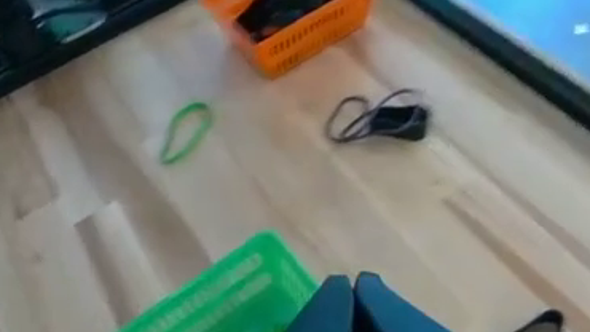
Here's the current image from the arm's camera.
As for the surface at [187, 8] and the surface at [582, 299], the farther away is the surface at [187, 8].
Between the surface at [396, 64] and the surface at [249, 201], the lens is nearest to the surface at [249, 201].
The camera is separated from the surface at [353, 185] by 44.0 cm.
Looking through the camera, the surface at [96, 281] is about 42.4 cm away.
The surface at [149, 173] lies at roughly 48.6 cm from the camera.
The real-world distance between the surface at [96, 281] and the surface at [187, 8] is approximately 34.8 cm.
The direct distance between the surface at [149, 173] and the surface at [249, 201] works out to 10.7 cm.
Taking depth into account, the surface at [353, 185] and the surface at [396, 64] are 14.7 cm apart.
